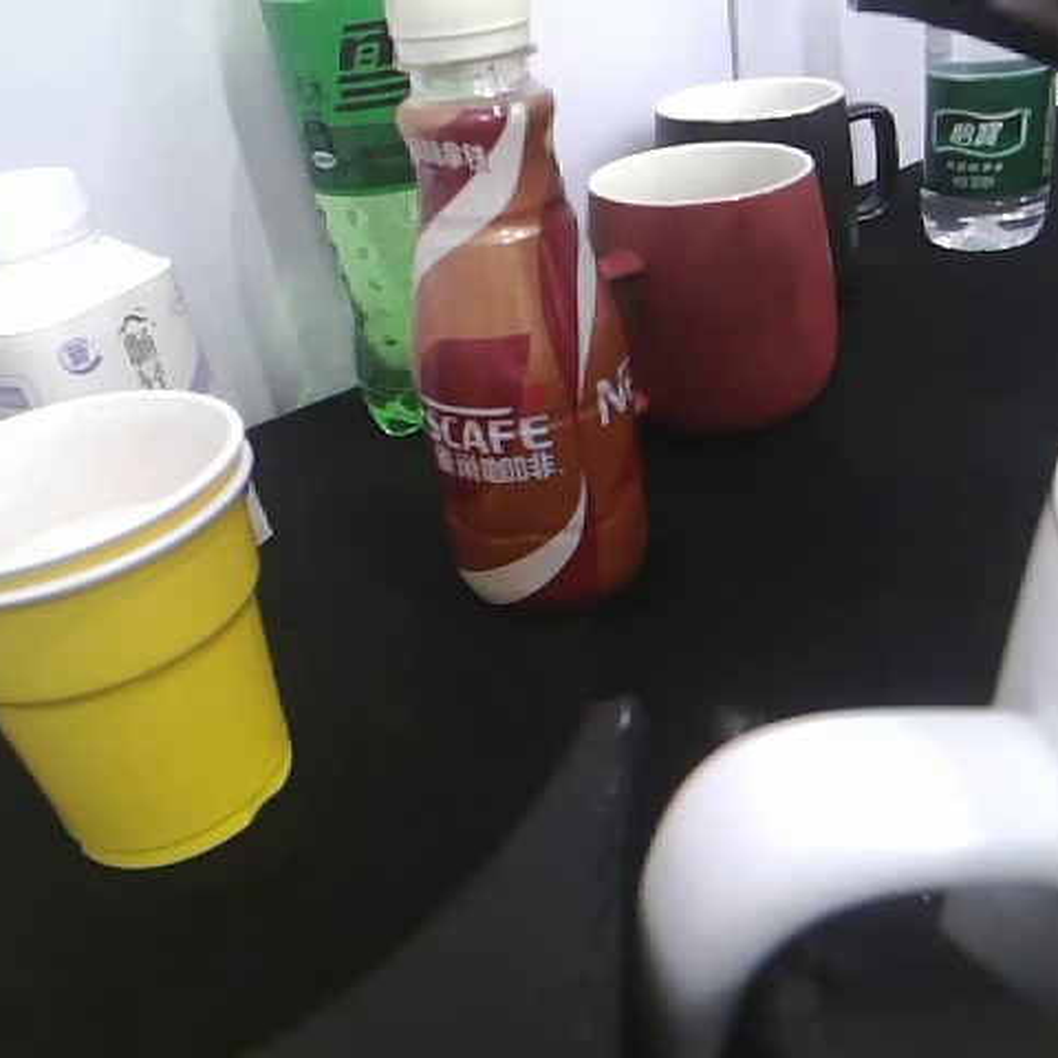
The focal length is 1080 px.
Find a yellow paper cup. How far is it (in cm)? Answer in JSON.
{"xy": [109, 631], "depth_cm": 19.8}
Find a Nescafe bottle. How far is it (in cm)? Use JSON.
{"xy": [525, 353], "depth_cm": 25.9}
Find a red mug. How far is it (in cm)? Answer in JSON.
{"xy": [719, 274], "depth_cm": 34.6}
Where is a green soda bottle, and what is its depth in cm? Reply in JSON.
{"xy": [362, 201], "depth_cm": 35.1}
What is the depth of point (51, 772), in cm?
21.9
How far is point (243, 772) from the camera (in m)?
0.234
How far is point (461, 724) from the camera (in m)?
0.258
